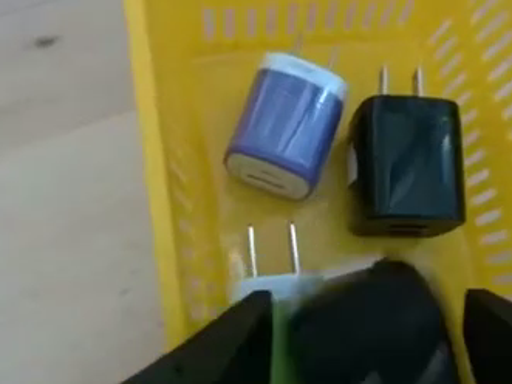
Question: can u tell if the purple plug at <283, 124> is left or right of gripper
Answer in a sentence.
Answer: To grasp the purple plug at <283, 124>, the jaws have to slide left.

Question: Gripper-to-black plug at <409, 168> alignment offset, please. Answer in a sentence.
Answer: Getting the TCP in line with the black plug at <409, 168> takes 1.6 centimeters to the right and 1.9 centimeters up.

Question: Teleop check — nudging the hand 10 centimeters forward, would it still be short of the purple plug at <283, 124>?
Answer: No.

